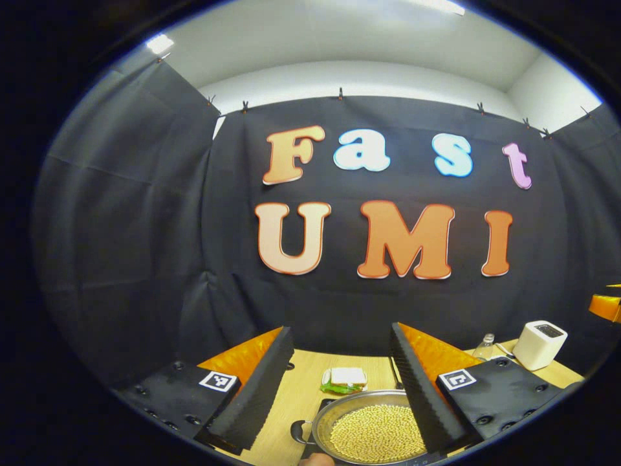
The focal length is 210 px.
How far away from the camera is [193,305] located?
812 millimetres

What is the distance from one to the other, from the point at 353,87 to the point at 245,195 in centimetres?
99.1

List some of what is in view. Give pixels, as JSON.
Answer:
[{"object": "black cloth wall", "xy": [135, 258]}]

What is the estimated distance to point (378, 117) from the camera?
849 millimetres

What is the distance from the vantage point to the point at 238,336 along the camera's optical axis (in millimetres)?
888

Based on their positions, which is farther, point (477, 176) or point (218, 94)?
point (218, 94)

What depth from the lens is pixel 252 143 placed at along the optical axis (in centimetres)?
103.0

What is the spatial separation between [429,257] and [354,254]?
30.0cm

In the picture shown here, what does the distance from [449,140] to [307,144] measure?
27.37 inches

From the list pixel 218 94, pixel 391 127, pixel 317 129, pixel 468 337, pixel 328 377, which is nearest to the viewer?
pixel 328 377

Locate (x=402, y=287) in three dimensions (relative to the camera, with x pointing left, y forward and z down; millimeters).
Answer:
(-354, 728, 246)

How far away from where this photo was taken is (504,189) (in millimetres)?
612

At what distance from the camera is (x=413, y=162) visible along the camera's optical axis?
0.76 m

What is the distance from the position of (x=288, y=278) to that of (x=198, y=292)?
46.8 centimetres

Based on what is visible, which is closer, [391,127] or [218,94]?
[391,127]

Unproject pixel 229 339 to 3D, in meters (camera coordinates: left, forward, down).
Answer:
(0.444, 0.900, 0.627)

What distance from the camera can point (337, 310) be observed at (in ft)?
2.57

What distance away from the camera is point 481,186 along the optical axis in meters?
0.65
